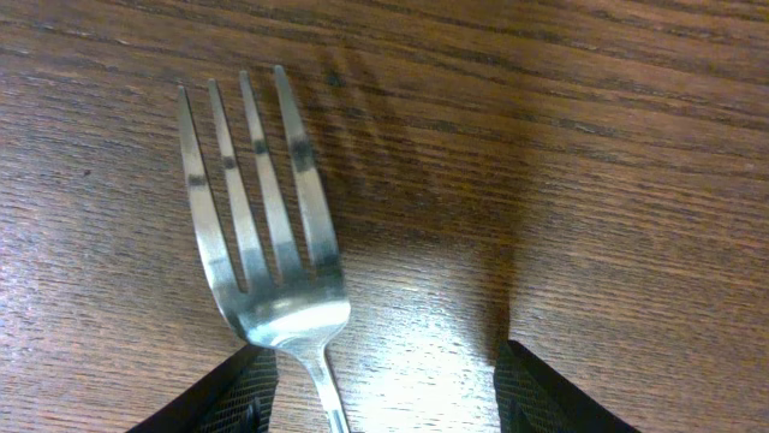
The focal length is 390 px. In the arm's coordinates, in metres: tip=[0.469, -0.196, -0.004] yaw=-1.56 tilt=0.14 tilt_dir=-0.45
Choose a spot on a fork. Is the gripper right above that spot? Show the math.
Fork: at (286, 314)
Spot straight below the gripper: (379, 350)
Error right in the image ≈ -0.022 m
Error up in the image ≈ 0.013 m
Image right, in the arm's axes = (cos(yaw), sin(yaw)) = (cos(-1.56), sin(-1.56)) = (0.011, -1.000)
Image up, in the arm's axes = (-sin(yaw), cos(yaw)) = (1.000, 0.011)
Move = error right × image right + error up × image up = -0.022 × (0.011, -1.000) + 0.013 × (1.000, 0.011) = (0.013, 0.022) m
Goal = tip + move = (0.469, -0.196) + (0.013, 0.022) = (0.482, -0.174) m
Length of the move = √(0.013² + 0.022²) = 0.026 m
Lined up (within 0.02 m)? 0.026 ≥ 0.02, so no
